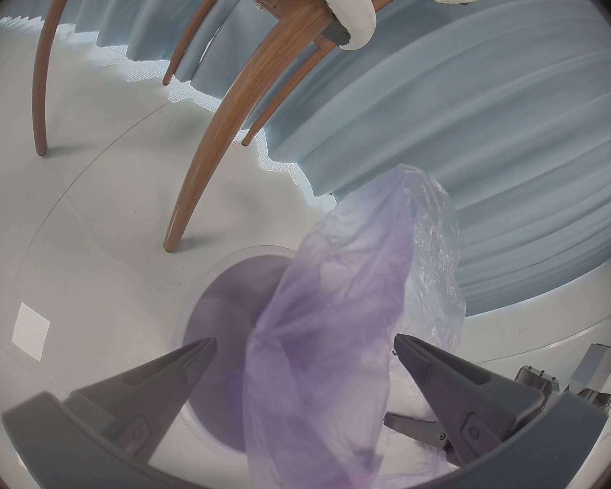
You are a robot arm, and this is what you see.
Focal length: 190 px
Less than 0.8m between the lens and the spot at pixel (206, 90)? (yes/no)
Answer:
Yes
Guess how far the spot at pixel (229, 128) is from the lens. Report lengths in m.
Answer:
About 0.145m.
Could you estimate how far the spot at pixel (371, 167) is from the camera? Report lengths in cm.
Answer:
Roughly 67.2cm.
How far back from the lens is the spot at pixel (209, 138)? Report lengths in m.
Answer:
Around 0.151m.
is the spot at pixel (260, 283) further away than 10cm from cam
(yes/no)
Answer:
Yes
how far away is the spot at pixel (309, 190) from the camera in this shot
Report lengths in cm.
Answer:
Looks like 73.5cm.
